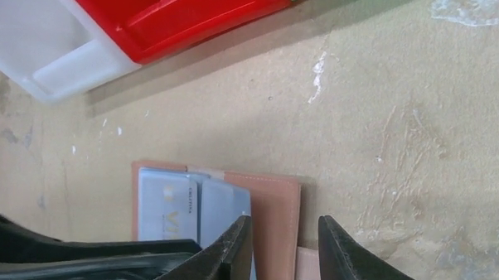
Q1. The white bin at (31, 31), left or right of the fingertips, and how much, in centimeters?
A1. 20.9 centimeters to the left

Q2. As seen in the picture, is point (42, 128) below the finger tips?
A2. no

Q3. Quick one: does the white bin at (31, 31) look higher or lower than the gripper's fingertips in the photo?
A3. higher

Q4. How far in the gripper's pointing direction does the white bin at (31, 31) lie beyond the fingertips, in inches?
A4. roughly 7.9 inches

